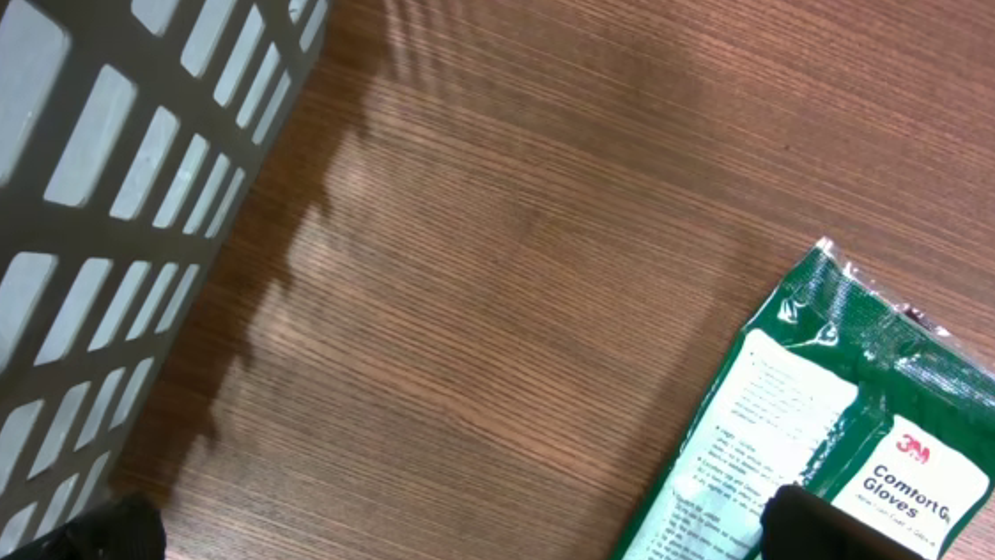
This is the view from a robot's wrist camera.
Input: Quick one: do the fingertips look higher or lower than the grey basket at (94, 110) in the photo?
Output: lower
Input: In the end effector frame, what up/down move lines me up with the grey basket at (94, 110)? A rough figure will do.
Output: up: 61 millimetres
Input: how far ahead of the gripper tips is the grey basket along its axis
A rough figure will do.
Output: approximately 38 millimetres
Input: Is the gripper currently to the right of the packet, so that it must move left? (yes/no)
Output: no
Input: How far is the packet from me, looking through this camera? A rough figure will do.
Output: approximately 243 millimetres
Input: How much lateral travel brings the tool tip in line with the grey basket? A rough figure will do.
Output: left: 66 millimetres
